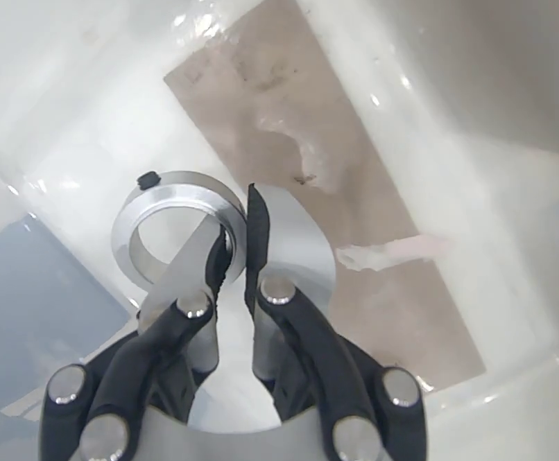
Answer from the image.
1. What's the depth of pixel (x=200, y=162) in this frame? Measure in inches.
Around 5.7 in.
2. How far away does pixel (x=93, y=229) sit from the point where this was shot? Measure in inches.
Around 6.1 in.
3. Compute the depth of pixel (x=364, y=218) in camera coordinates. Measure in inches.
Around 6.2 in.
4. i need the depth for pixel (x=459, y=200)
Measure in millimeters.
Around 157 mm.
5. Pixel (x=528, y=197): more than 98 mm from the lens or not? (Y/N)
Y.
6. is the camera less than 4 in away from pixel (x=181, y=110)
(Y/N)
N.
